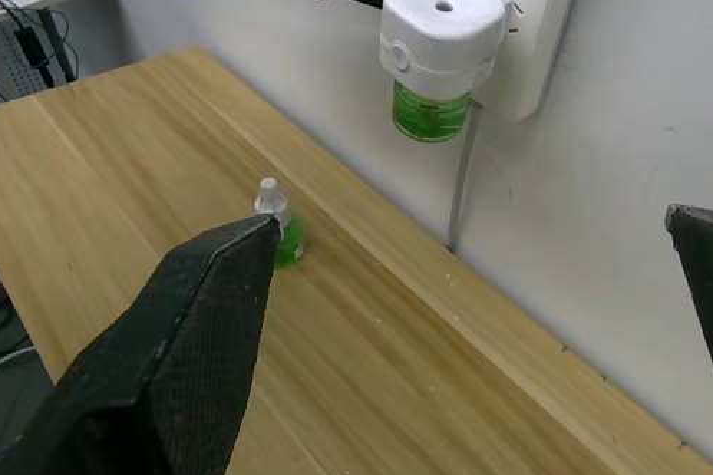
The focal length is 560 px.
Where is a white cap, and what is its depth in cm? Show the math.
Location: (444, 20)
Opposite edges: (383, 15), (497, 53)
Size in the image = √((497 − 383)² + (53 − 15)²) = 120 px
True size ≈ 5.9 cm
Depth = focal length × true size ÷ size in the image = 560 × 5.9 ÷ 120 = 27.5 cm
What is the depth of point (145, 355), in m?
0.060
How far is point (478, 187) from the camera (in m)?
0.453
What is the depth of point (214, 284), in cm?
7.3
